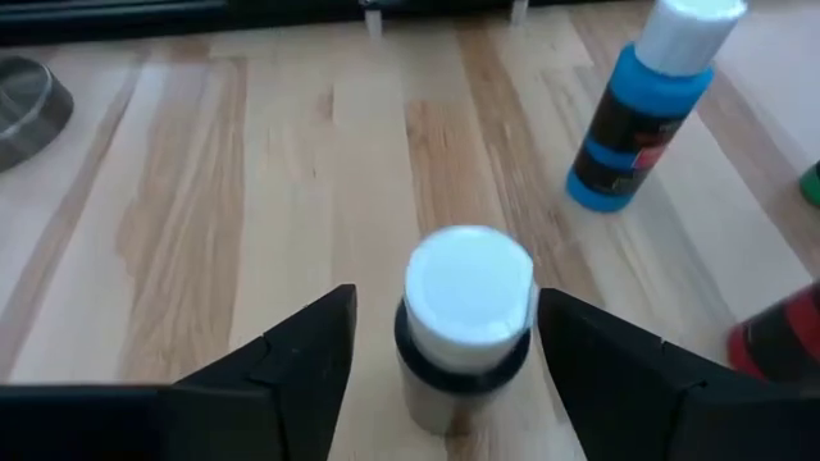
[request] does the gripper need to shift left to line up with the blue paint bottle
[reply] Nope
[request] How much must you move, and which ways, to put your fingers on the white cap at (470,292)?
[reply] 0.1 cm to the right, 1.5 cm up, 2.2 cm back
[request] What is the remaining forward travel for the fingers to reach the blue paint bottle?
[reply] Around 6.7 cm
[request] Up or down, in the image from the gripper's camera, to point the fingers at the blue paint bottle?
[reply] Up
